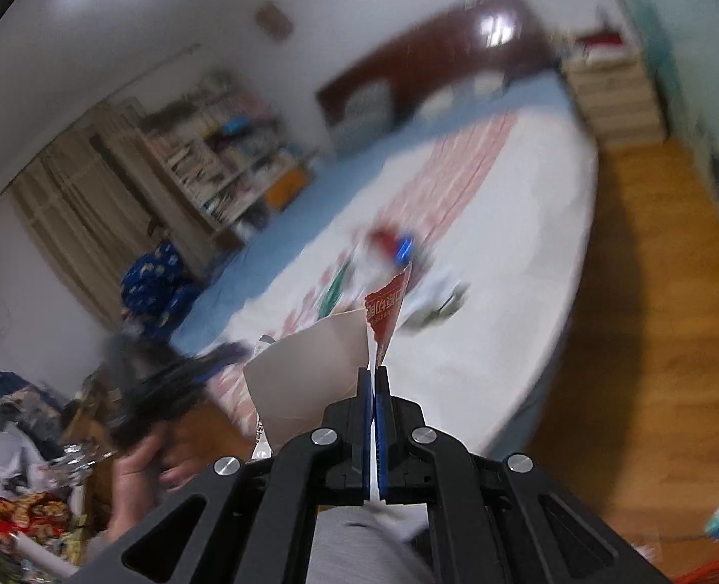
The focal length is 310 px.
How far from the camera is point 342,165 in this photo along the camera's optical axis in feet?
6.625

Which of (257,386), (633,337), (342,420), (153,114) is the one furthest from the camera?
(153,114)

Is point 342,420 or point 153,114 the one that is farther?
point 153,114

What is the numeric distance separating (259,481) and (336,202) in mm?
1278

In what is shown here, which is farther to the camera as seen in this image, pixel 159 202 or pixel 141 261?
pixel 159 202

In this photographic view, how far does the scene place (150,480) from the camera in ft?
0.676

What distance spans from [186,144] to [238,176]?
578 mm

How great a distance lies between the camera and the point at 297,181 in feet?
8.392

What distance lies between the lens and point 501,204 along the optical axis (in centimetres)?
47.7

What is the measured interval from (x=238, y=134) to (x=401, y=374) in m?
2.906

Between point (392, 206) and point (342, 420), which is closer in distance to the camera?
point (342, 420)

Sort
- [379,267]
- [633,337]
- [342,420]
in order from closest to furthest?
1. [342,420]
2. [379,267]
3. [633,337]

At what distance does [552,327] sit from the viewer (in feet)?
0.899

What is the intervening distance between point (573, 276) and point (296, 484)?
1.262 ft

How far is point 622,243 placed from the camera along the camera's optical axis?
78.1 cm

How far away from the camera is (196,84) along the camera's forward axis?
217.1cm

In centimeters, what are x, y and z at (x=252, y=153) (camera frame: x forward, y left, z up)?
(257.1, 100.4, 129.4)

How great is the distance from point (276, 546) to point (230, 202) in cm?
271.9

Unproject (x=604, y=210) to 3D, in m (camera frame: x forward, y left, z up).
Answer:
(0.931, -0.983, 0.338)

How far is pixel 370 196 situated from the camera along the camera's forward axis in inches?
40.60

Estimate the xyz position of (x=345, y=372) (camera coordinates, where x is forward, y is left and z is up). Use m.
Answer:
(0.140, 0.006, -0.037)

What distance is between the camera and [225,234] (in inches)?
92.28

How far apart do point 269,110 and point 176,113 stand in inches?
39.27
